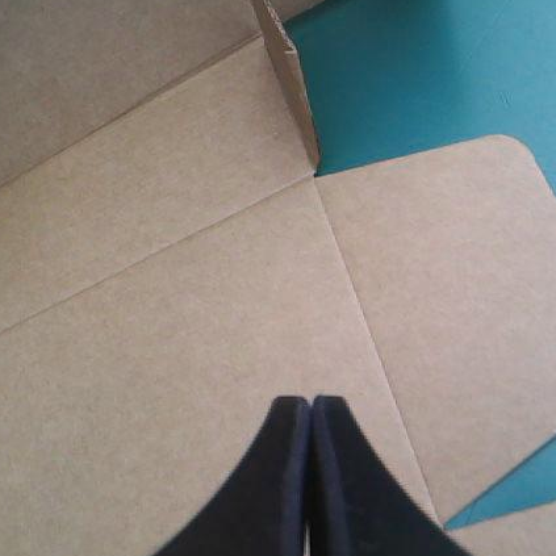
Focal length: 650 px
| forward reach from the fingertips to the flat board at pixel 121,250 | 25 centimetres. |
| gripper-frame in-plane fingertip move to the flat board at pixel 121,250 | Left 11 centimetres; down 5 centimetres. |
